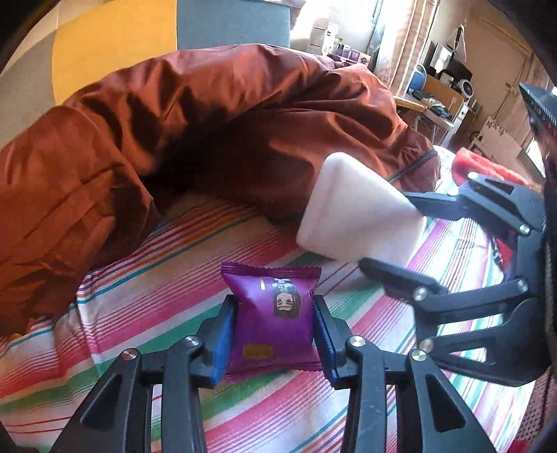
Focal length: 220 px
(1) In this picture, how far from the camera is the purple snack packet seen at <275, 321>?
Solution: 9.4 centimetres
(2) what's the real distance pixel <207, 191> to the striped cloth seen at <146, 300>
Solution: 9.8 centimetres
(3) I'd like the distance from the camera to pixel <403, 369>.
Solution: 5.8 centimetres
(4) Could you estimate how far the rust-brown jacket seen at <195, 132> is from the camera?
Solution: 12.6 centimetres
